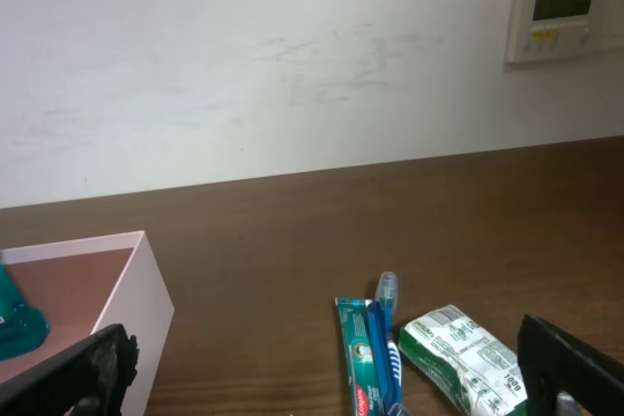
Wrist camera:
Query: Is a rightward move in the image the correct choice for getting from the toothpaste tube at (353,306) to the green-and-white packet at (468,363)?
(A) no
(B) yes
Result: B
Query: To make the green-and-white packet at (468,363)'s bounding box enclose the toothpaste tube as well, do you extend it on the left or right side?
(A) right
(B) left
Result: B
